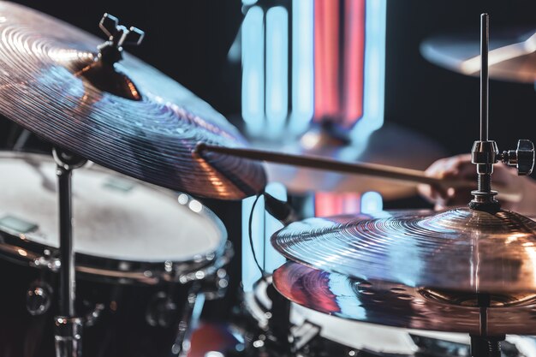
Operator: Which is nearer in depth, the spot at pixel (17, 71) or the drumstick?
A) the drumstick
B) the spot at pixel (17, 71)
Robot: B
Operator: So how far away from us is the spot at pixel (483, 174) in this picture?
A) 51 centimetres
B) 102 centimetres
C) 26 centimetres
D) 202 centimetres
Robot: B
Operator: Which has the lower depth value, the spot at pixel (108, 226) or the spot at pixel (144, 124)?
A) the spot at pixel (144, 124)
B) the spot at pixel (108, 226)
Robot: A
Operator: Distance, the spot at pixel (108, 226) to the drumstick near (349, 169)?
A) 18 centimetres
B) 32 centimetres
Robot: B
